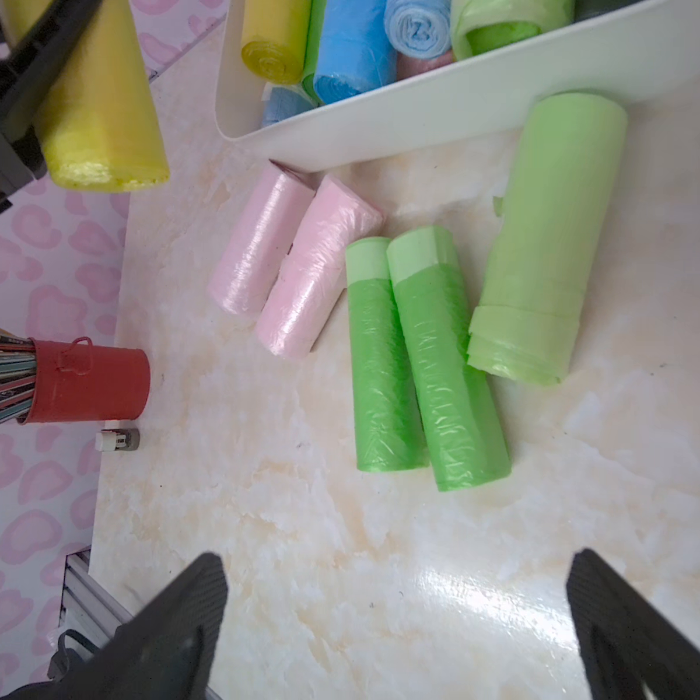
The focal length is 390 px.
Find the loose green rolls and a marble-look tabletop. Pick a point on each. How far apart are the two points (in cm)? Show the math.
Loose green rolls: at (445, 363), depth ≈ 22.6 cm
Marble-look tabletop: at (464, 597), depth ≈ 24.7 cm
Gap across the image ≈ 13.8 cm
Depth gap = 24.7 − 22.6 = 2.1 cm
Distance = √(gap across the image² + depth gap²) = √(13.8² + 2.1²) = 14.0 cm
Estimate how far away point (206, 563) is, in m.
0.089
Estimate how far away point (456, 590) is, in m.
0.250
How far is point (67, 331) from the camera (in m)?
0.625
